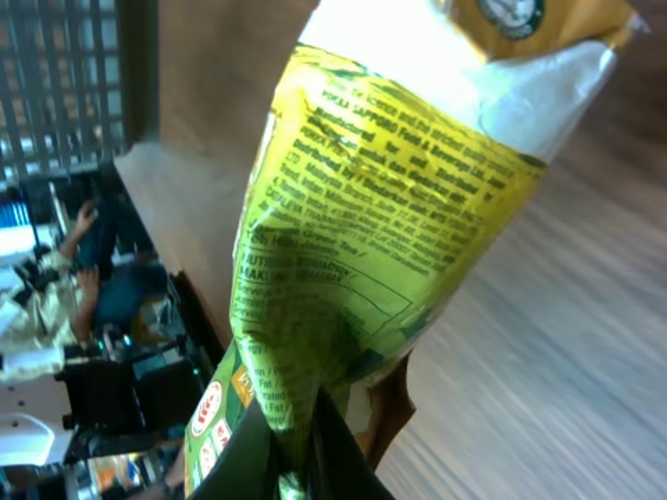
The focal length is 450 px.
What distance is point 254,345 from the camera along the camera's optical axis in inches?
2.94

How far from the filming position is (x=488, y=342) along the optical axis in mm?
193

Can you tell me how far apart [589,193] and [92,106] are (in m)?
0.495

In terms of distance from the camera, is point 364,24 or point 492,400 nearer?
point 364,24

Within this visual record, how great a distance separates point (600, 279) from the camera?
6.00 inches

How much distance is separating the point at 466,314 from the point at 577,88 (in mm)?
144

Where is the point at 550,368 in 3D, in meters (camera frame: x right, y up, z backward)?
(0.079, -0.044, -0.173)

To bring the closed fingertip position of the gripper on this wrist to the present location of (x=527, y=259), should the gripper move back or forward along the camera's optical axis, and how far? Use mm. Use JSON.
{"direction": "forward", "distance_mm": 77}

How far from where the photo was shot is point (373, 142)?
7.1 cm

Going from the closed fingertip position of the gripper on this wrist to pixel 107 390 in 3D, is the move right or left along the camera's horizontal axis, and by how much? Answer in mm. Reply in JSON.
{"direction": "left", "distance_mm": 195}

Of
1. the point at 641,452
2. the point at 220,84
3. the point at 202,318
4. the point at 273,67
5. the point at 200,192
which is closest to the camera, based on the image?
the point at 641,452

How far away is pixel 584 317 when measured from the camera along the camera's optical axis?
159 mm

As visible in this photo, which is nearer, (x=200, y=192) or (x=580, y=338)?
(x=580, y=338)

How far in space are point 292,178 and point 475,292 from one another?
13.9 cm

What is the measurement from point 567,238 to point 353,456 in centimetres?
12.4

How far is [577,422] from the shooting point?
6.63 inches

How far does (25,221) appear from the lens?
2.495m

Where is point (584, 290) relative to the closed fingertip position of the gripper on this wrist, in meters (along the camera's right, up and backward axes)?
(0.092, 0.021, -0.063)

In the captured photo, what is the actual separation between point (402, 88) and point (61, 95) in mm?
500

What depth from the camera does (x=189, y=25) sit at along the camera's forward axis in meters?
0.393

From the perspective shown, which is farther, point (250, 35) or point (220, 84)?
point (220, 84)

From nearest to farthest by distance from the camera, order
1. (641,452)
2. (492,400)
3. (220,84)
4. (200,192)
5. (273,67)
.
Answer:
(641,452) < (492,400) < (273,67) < (220,84) < (200,192)

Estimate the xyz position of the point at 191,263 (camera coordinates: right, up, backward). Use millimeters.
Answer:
(-171, -16, -527)

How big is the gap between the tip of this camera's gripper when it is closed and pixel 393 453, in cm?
19.2

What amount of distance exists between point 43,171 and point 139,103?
5.34 inches

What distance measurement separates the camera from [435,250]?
0.256 feet

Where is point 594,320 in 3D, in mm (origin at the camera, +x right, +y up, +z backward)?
(86, -23, -157)
